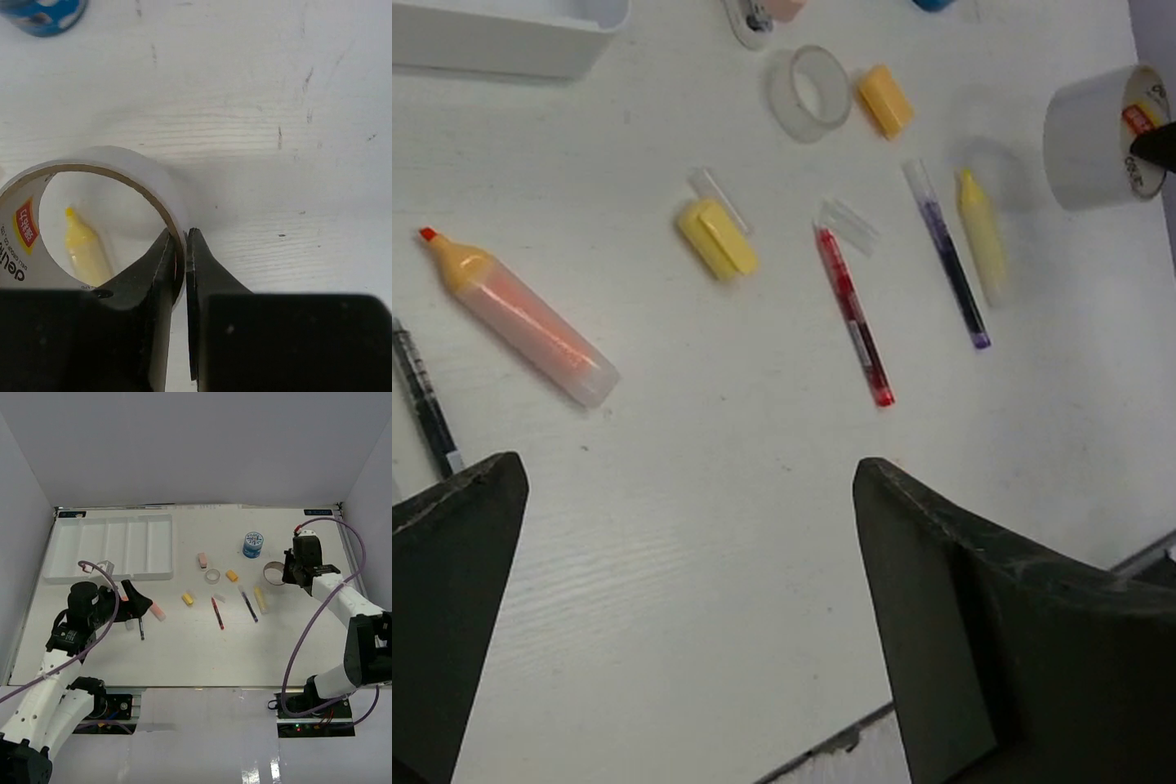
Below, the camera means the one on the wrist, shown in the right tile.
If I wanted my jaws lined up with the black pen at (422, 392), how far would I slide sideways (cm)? Left by 11.0 cm
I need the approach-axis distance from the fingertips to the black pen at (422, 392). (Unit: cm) 8.1 cm
